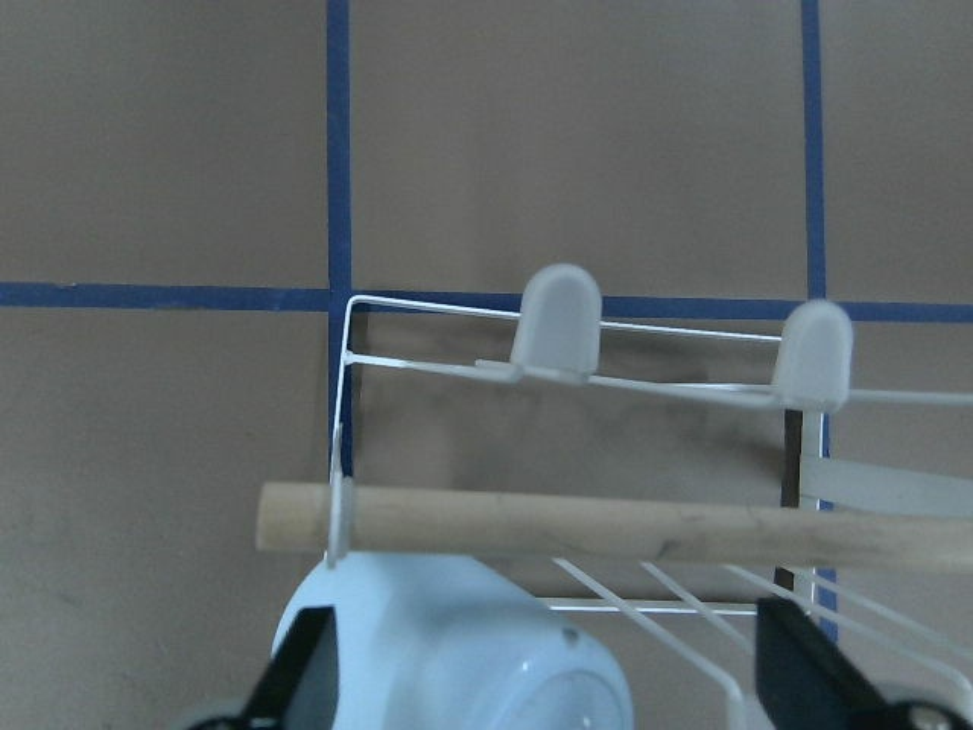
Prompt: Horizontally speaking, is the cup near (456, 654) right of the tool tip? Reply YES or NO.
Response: NO

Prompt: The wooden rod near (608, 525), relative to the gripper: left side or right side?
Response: right

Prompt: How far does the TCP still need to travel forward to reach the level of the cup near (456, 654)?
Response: about 0.016 metres

